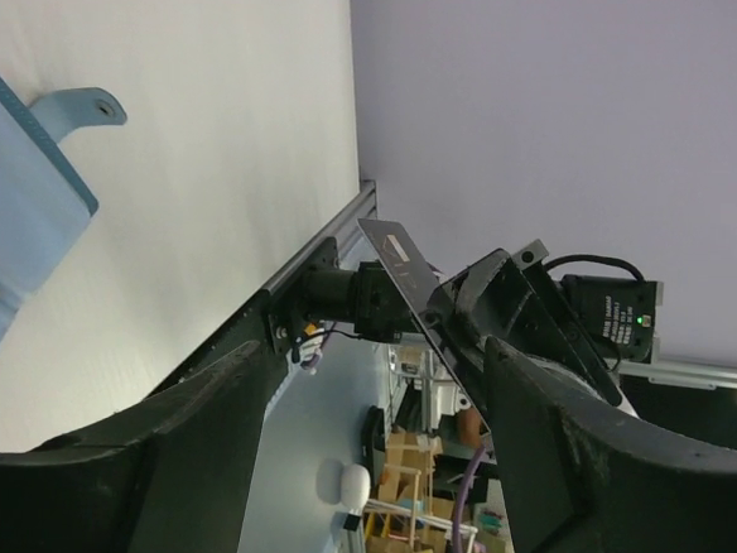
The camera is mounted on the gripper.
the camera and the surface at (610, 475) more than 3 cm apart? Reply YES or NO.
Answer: YES.
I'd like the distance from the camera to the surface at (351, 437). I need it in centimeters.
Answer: 84.2 cm.
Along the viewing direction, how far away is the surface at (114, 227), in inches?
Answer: 12.2 in.
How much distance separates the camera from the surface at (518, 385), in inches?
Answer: 4.4 in.
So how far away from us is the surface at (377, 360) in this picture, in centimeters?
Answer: 97.9 cm.
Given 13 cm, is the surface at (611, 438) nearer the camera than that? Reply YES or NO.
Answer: YES.
